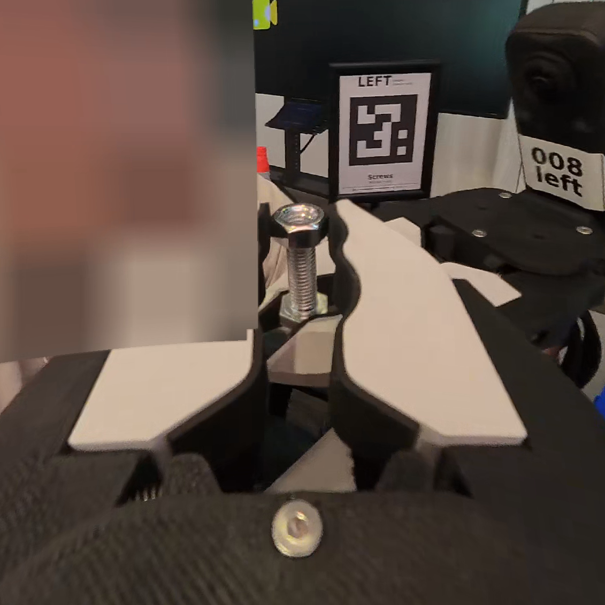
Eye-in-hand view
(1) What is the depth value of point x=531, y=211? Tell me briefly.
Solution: Point x=531, y=211 sits 7.4 inches from the camera.
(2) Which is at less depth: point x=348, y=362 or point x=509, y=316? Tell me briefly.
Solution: Between point x=348, y=362 and point x=509, y=316, the lens is nearest to point x=348, y=362.
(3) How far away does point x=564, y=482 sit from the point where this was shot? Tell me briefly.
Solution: In this image, the depth of point x=564, y=482 is roughly 2.5 inches.
